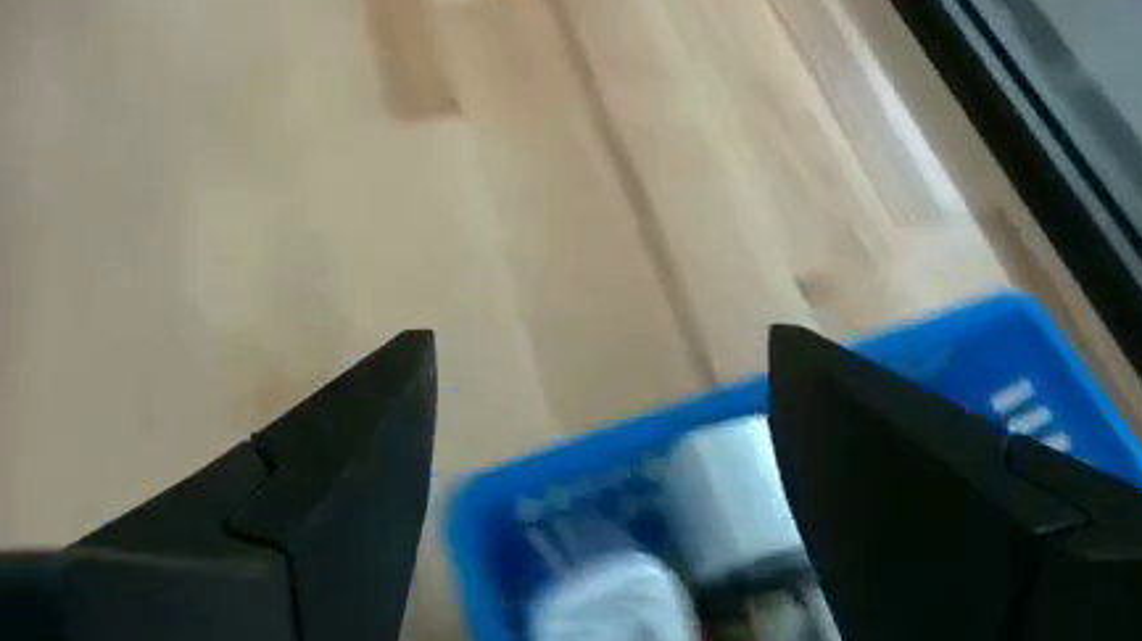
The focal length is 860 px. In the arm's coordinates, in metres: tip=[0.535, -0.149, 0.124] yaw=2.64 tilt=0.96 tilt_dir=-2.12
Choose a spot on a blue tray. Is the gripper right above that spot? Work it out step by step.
Blue tray: at (992, 344)
Going straight down, the gripper lands at: (561, 543)
Error right in the image ≈ 0.106 m
Error up in the image ≈ 0.048 m
Image right, in the arm's axes = (cos(yaw), sin(yaw)) = (cos(2.64), sin(2.64)) = (-0.877, 0.481)
Image up, in the arm's axes = (-sin(yaw), cos(yaw)) = (-0.481, -0.877)
Move = error right × image right + error up × image up = 0.106 × (-0.877, 0.481) + 0.048 × (-0.481, -0.877) = (-0.116, 0.009) m
Target = tip + move = (0.535, -0.149) + (-0.116, 0.009) = (0.419, -0.140) m
Distance to move = √((-0.116)² + 0.009²) = 0.116 m
Lined up (within 0.02 m)? 0.116 ≥ 0.02, so no
